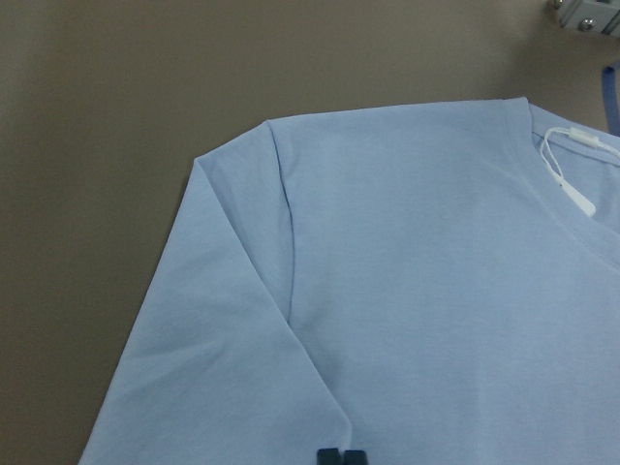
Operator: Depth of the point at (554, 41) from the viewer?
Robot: 0.313 m
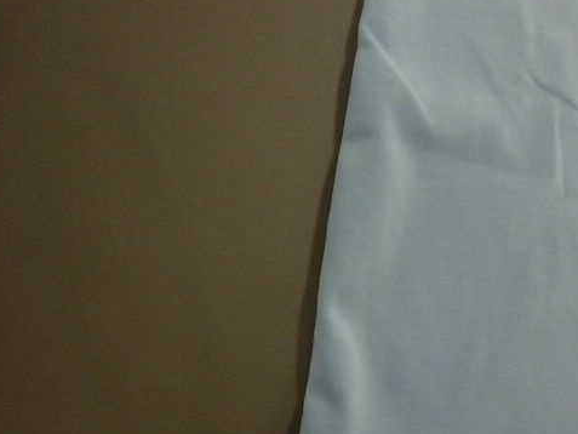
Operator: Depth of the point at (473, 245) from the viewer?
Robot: 0.187 m
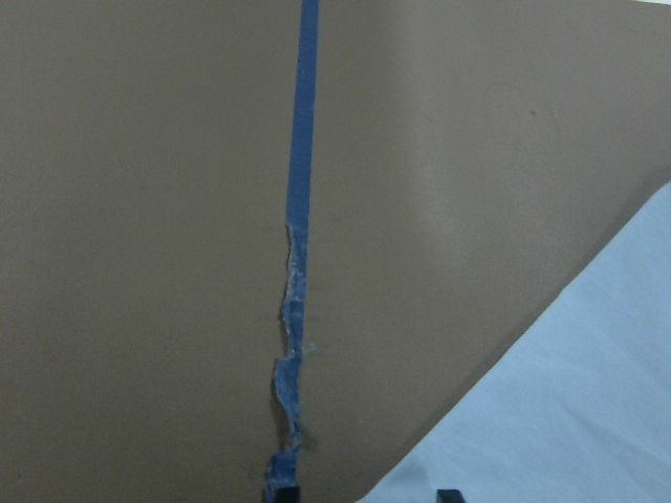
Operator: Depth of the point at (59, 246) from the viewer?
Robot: 0.190 m
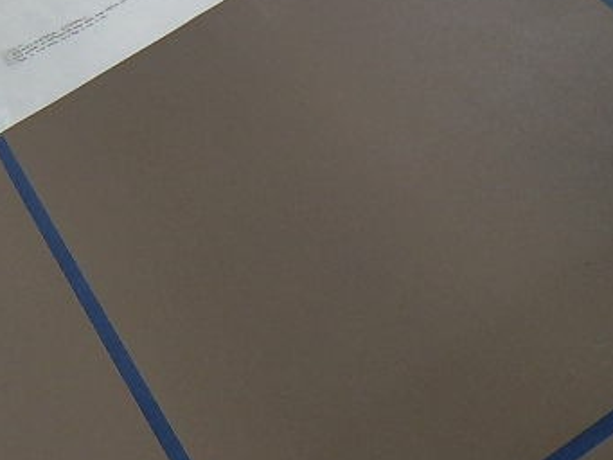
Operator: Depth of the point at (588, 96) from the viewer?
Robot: 0.544 m
